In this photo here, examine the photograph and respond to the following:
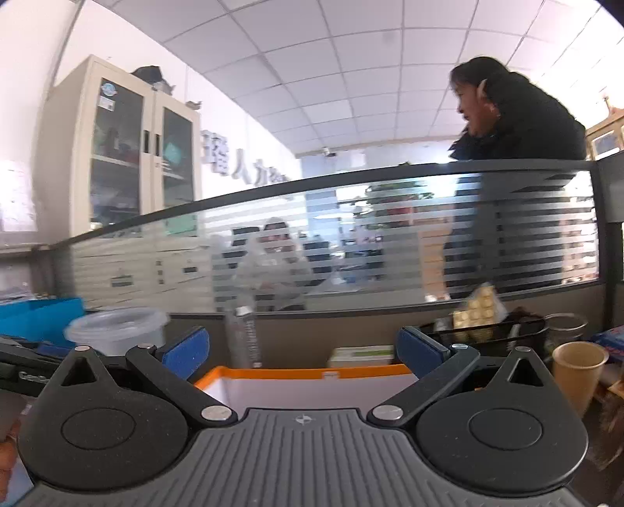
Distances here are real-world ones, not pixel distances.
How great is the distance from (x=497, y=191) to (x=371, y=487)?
47.9 cm

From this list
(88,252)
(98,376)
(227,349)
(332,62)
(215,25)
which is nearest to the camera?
(98,376)

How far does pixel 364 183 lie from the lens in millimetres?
439

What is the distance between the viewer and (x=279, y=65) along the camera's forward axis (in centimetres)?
224.0

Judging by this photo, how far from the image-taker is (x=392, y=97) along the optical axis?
9.728 feet

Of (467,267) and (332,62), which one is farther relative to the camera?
(332,62)

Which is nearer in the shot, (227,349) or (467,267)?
(467,267)

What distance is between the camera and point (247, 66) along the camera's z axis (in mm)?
2189

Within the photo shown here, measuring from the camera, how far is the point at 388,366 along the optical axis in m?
0.290

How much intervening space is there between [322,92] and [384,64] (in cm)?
79.1

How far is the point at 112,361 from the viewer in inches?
3.03

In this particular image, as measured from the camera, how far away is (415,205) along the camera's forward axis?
420 millimetres

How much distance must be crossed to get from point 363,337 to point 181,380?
1.364 ft

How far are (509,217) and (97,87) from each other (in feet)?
4.373

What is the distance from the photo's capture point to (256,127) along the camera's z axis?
10.902 feet

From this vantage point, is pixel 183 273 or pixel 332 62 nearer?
pixel 183 273

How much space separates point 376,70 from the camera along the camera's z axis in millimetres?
2380

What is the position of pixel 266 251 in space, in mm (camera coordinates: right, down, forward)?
(-60, -13, 498)

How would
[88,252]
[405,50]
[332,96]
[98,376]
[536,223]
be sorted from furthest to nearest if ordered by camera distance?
[332,96], [405,50], [88,252], [536,223], [98,376]

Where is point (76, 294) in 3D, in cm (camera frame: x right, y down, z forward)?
(-70.0, 10.8, 70.6)

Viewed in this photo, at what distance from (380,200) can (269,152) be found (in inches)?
139.10

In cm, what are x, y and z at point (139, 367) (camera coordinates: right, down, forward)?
(-4.7, 3.1, 7.1)

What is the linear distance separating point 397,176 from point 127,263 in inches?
23.88
